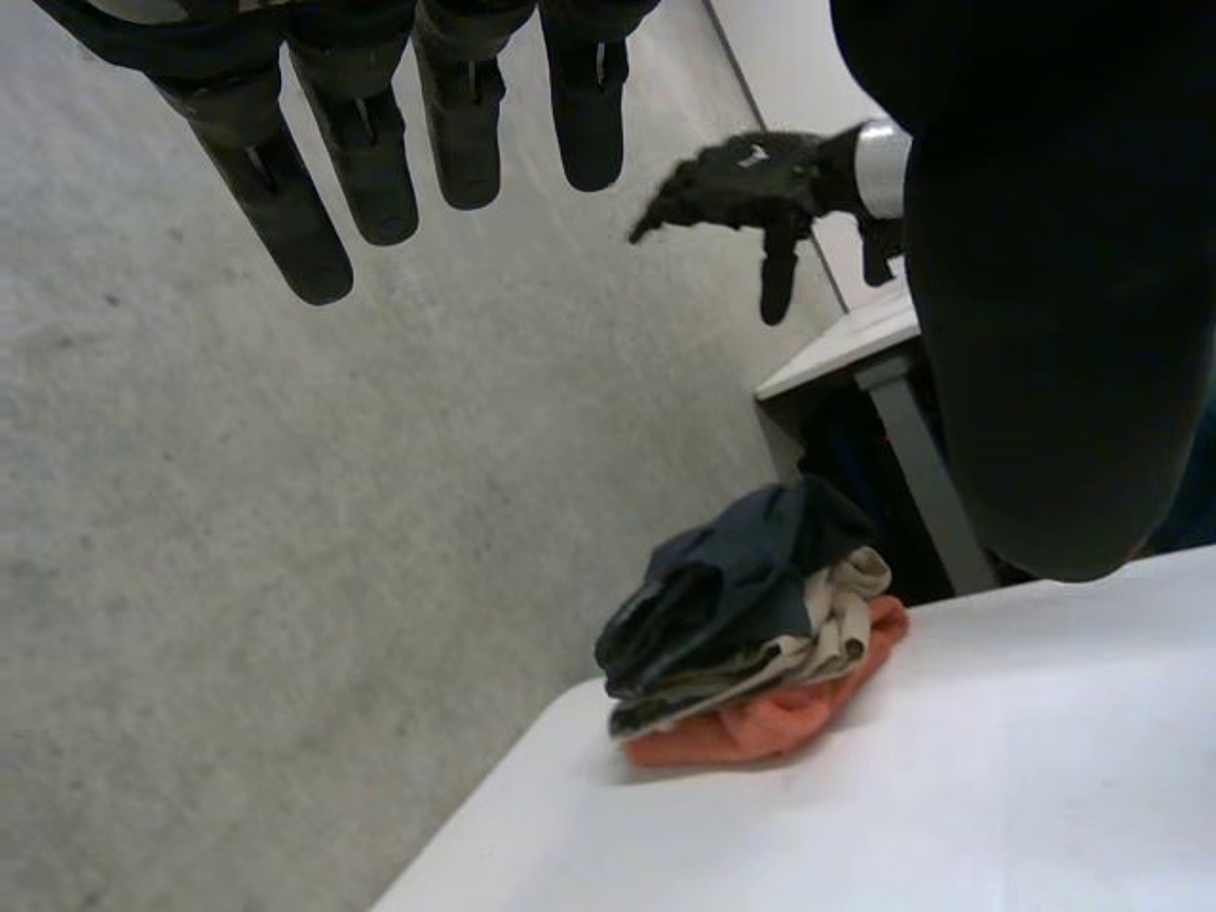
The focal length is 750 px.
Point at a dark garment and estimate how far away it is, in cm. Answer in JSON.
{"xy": [719, 593], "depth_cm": 54.9}
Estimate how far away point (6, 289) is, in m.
0.60
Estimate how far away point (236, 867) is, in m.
0.60
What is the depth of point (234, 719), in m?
0.64
